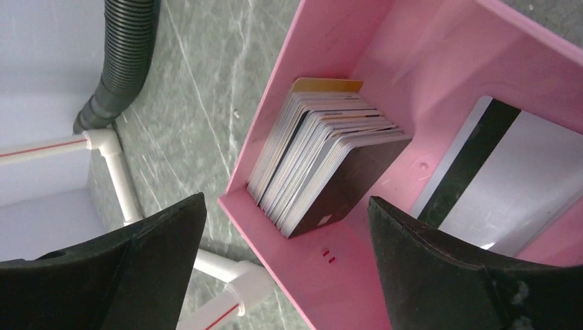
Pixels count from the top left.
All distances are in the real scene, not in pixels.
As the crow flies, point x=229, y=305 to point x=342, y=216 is 0.145 metres.
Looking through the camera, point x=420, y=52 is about 0.159 metres away.
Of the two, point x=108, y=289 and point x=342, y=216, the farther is point x=342, y=216.
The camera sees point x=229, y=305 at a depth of 0.275 metres.
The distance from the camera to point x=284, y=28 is 0.219 metres.
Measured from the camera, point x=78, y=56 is 0.447 metres away.
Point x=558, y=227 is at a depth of 0.141 metres.
